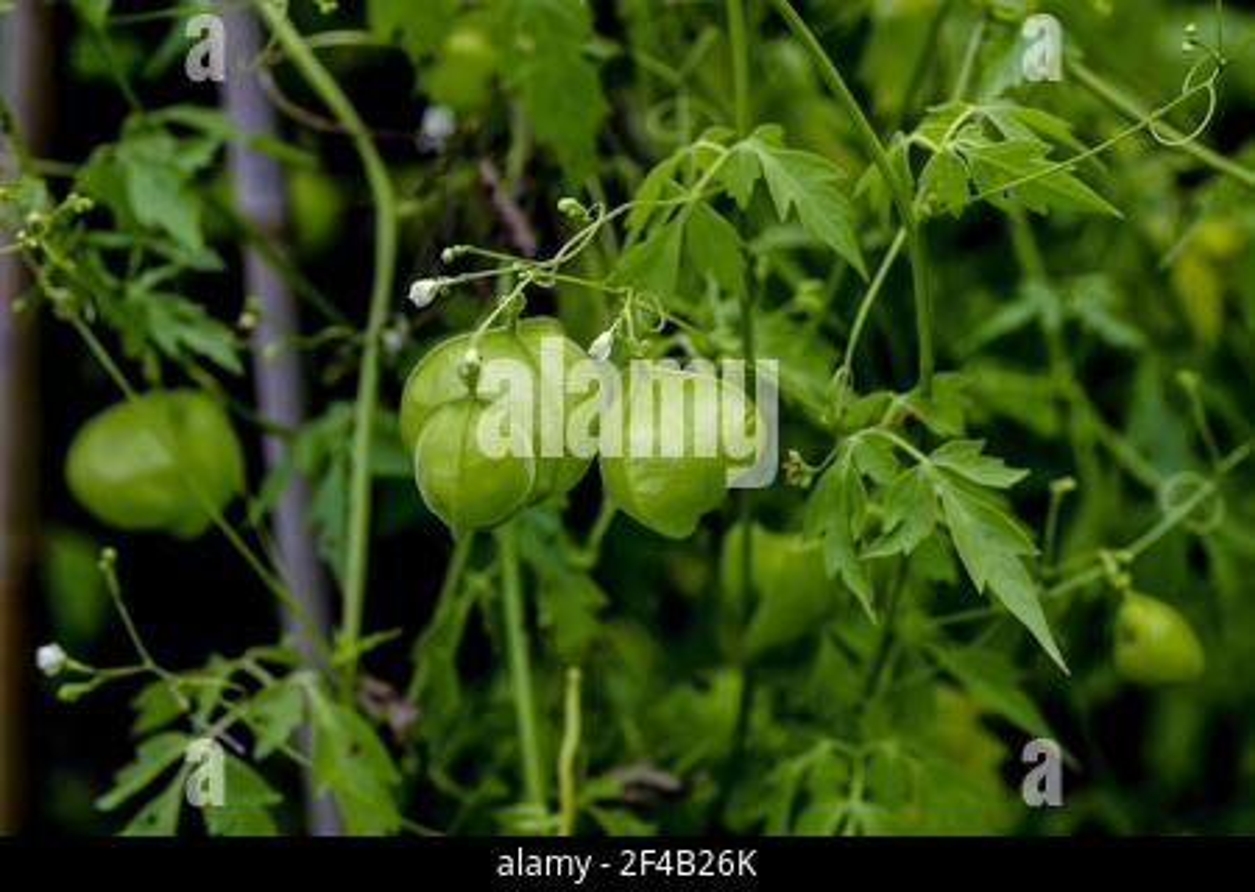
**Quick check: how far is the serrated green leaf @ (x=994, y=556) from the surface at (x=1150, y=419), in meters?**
0.243 meters.

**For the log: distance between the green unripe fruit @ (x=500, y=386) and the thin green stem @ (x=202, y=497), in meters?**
0.139 meters.

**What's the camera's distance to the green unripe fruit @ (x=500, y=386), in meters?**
0.444 meters.

